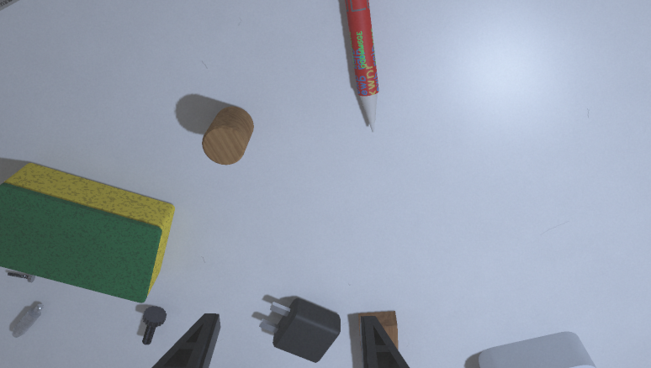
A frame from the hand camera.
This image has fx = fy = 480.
Who's closer to the camera, the bolt at [152, 321] or the sponge at [81, 232]? The sponge.
Which is further off, the cylinder at [228, 135] or the point at [434, 262]? The point at [434, 262].
Is it the marker at [362, 44] or the charger at [304, 329] that's closer to the camera? The marker.
For this image, determine the depth of the plug at [27, 321]. Approx. 42.8 cm.
What depth would a depth sensor at the camera report for the point at [395, 182]? Approx. 36.7 cm.
distance from the cylinder at [228, 135] to the marker at [362, 44]? Approx. 10.3 cm.
